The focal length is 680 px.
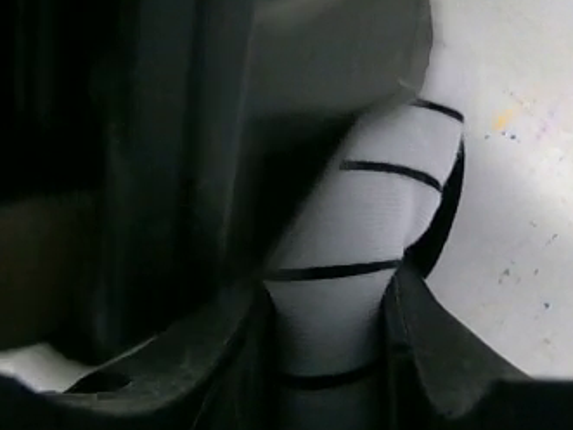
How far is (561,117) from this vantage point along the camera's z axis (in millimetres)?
146

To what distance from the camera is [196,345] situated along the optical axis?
93 mm

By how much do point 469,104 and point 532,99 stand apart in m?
0.014

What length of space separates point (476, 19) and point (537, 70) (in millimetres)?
18

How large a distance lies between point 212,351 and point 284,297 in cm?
2.6

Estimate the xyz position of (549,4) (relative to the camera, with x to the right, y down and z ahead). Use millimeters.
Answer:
(57, -46, 141)

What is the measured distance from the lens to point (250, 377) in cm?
7.9

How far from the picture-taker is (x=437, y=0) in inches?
5.54

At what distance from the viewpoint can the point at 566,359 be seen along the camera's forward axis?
15.8 cm

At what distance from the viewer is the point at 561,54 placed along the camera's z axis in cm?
14.3

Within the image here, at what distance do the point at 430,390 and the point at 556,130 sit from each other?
12.8cm

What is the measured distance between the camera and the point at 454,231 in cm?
15.1

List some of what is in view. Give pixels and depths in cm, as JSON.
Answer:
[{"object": "socks", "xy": [343, 266], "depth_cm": 12.0}]

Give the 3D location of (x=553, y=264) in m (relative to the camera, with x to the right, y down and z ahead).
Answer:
(0.062, 0.012, 0.153)

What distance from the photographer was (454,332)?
92 millimetres
